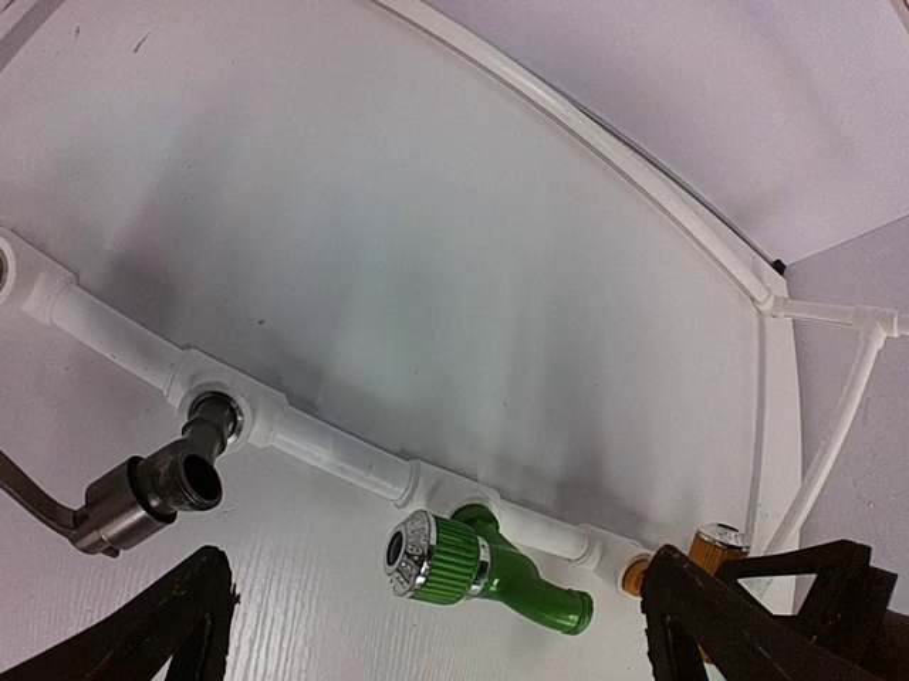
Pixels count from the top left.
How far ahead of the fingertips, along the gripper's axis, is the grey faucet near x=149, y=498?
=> 3.0 cm
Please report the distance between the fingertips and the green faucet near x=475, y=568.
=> 9.1 cm
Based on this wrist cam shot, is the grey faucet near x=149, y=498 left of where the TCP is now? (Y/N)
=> Y
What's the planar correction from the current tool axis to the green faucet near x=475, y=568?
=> 1.2 cm right / 7.1 cm down
